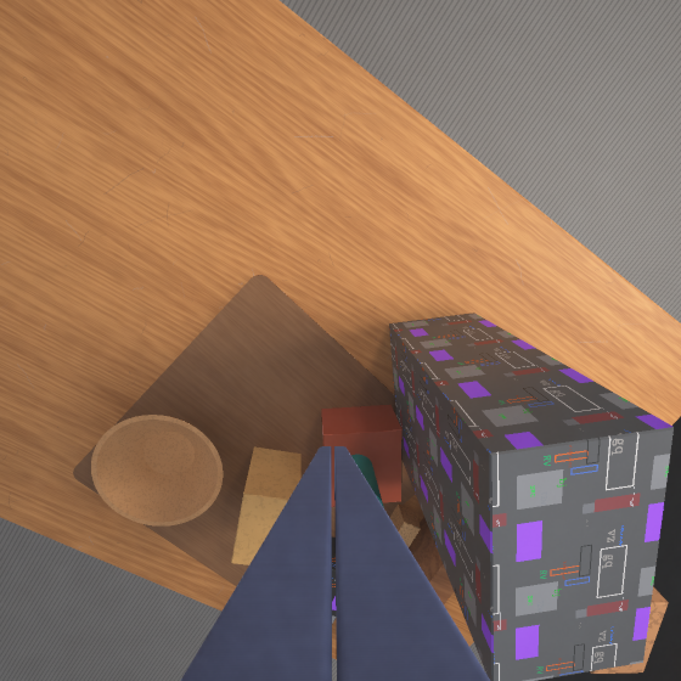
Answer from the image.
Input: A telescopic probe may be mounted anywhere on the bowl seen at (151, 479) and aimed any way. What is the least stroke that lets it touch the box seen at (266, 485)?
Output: 2.1 centimetres.
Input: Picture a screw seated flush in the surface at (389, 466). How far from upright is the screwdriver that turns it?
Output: 0 degrees.
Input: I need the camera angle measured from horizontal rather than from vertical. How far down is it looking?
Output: 73 degrees.
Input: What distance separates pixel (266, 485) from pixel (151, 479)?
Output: 12.3 centimetres.
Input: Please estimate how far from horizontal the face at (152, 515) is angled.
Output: 56 degrees.
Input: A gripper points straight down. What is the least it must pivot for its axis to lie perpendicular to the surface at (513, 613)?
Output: 0 degrees.
